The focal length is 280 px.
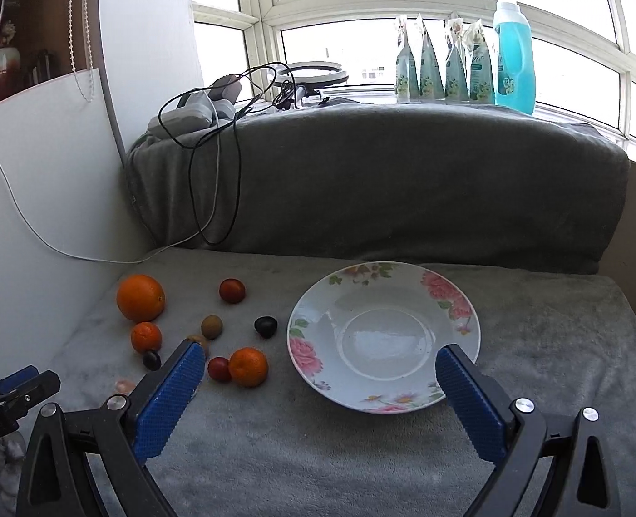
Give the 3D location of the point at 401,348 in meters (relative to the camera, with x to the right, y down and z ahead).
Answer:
(0.079, 0.086, 0.249)

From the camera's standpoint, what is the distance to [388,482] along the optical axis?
0.487ft

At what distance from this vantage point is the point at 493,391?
0.219ft

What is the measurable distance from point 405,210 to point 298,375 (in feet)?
0.772

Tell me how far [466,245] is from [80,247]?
23.53 inches

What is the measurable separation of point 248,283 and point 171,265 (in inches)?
6.58

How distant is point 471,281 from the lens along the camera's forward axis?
0.309 metres

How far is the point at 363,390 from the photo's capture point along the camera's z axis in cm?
20.7

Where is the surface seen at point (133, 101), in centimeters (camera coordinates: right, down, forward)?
(-35.8, -30.8, 39.2)

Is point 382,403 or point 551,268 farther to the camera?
point 551,268

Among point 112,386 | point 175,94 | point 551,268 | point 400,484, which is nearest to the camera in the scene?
point 400,484

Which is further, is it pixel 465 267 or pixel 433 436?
pixel 465 267

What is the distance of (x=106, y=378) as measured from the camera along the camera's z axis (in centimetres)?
24.4

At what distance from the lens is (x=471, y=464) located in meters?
0.144

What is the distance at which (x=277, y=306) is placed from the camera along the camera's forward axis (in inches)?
12.76

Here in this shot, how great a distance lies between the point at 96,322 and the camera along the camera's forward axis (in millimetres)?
328

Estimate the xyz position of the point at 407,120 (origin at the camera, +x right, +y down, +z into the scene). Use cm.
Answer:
(10.1, -15.7, 27.8)

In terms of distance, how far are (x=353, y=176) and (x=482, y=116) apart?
18.0 centimetres

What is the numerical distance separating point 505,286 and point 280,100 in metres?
0.535

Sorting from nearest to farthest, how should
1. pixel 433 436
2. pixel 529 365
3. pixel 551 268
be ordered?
pixel 433 436 → pixel 529 365 → pixel 551 268

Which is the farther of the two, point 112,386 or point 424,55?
point 424,55

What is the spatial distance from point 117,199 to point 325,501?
543 millimetres

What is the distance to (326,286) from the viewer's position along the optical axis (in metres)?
0.301
